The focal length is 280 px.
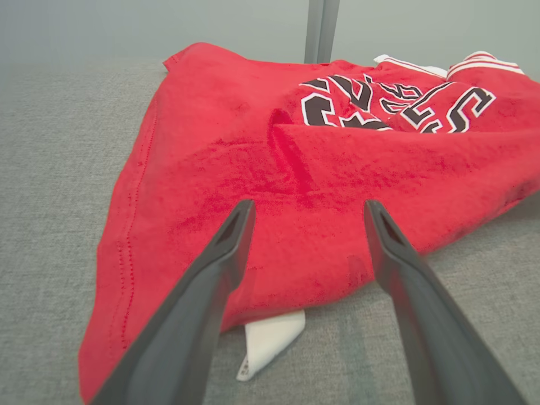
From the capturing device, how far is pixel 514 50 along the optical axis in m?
0.645

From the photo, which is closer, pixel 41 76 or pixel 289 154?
pixel 289 154

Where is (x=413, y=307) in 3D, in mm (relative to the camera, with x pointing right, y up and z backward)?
(35, -26, -64)

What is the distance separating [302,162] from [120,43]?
0.654m

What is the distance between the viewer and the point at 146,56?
63.3 centimetres

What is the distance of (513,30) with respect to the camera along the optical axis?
24.02 inches

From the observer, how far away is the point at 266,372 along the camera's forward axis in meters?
0.118

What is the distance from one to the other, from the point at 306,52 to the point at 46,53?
1.898 feet

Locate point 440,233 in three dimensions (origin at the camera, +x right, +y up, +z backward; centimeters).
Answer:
(9.2, -1.7, -13.8)

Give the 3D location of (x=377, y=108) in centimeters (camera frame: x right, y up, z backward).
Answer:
(9.5, 8.4, -23.3)

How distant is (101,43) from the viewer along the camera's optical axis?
60.9cm

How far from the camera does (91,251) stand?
0.152 m

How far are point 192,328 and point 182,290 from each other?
10mm

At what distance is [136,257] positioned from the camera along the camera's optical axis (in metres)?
0.141

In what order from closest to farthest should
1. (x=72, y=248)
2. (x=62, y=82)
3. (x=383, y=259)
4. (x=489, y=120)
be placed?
(x=383, y=259) < (x=72, y=248) < (x=489, y=120) < (x=62, y=82)

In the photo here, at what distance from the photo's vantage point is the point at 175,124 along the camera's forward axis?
191 millimetres

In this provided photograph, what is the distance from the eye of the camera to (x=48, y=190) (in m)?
0.179

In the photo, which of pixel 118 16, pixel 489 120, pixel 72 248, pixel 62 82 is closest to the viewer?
pixel 72 248

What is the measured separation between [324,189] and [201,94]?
122 mm

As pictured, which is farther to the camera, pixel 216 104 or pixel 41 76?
pixel 41 76

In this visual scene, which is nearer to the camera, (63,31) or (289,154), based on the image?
(289,154)

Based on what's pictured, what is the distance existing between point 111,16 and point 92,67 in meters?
0.375

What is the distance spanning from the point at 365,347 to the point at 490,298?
76mm
